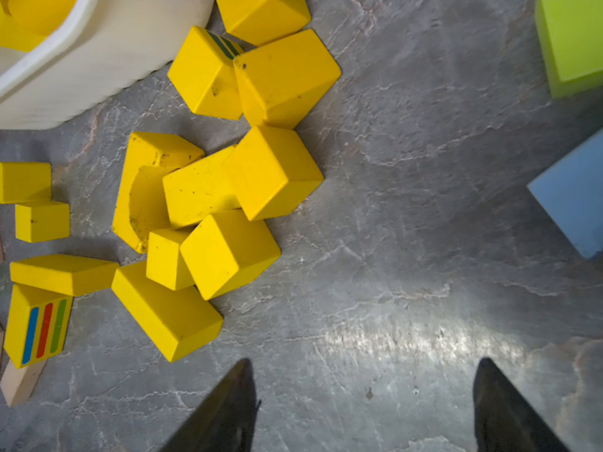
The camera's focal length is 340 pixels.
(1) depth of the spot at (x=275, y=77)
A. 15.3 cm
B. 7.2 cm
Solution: A
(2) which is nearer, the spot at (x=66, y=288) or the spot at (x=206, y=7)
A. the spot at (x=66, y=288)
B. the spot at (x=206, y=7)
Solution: B
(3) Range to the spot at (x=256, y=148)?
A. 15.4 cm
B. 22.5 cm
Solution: A
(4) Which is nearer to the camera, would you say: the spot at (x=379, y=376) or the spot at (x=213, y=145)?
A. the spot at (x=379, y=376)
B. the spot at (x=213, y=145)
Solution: A
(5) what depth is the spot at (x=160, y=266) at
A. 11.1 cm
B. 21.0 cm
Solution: B
